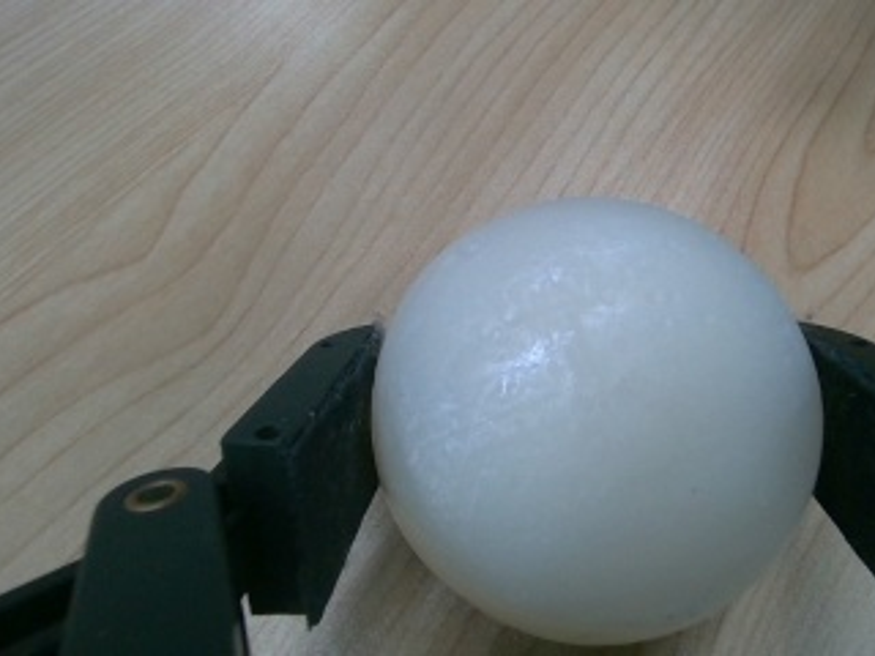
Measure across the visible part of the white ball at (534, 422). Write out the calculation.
Real size: about 5.9 cm
Endpoints: (375, 422), (821, 422)
Apparent size = 821 - 375 = 446 px
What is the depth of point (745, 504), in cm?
7.0
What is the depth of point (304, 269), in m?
0.127
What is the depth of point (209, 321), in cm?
12.3
